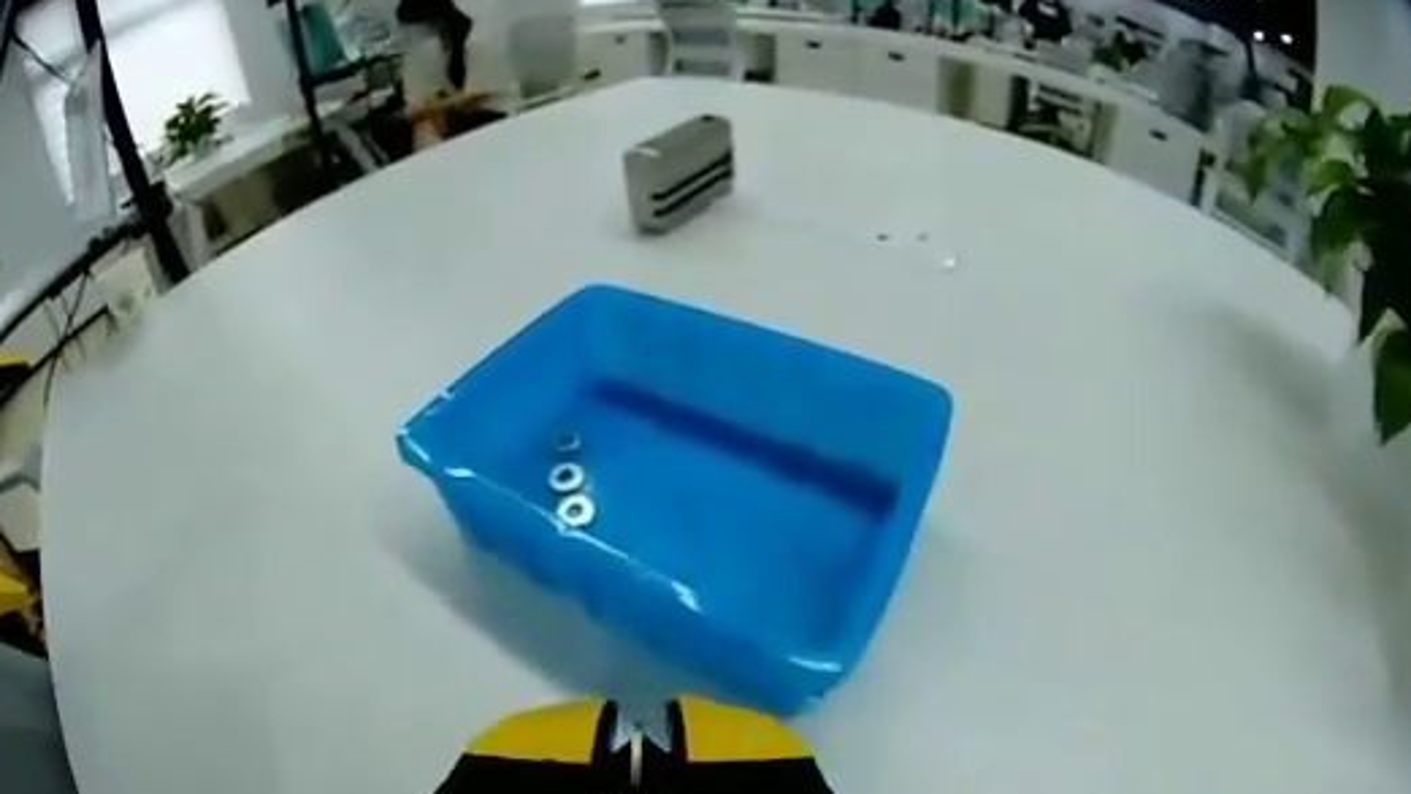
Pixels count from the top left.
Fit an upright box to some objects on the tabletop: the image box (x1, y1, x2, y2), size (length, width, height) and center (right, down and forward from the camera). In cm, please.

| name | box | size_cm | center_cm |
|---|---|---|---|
| blue plastic bin | [398, 287, 951, 713] | [16.9, 12.3, 5.4] | [-1.0, 2.6, 20.6] |

